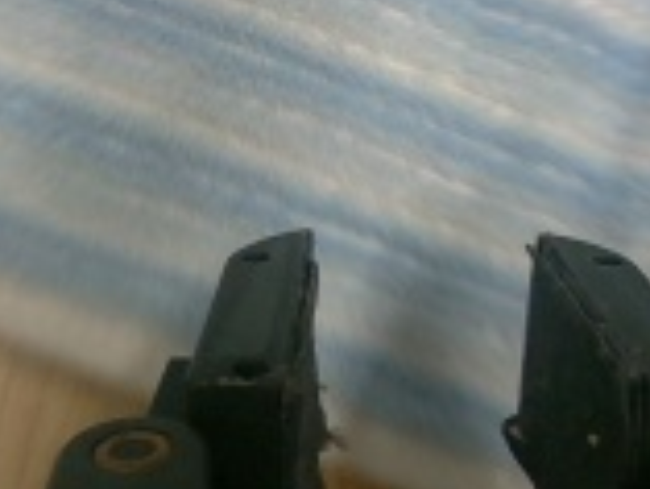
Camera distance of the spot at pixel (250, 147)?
Approx. 14.2 centimetres.
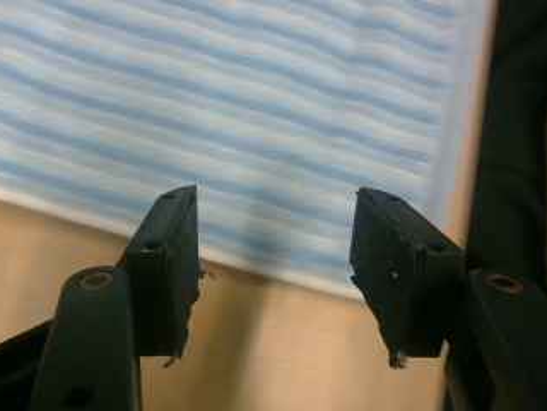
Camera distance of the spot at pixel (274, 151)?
Approx. 17.3 centimetres.
